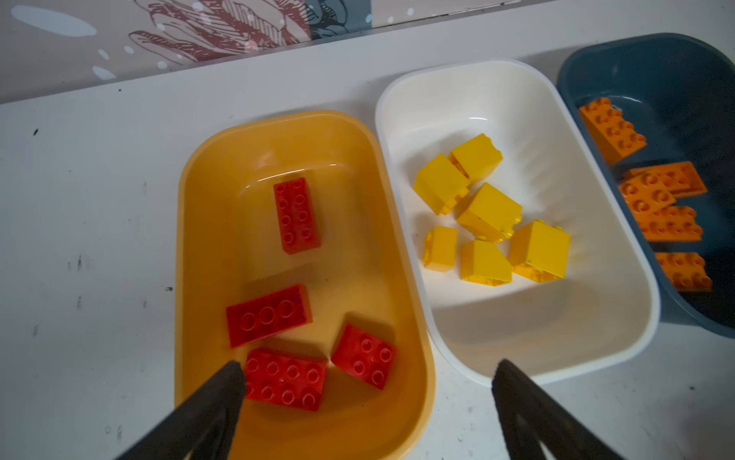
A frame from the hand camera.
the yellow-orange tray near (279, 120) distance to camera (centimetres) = 22.5
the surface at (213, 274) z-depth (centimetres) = 21.4
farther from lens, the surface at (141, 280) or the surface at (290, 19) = surface at (290, 19)
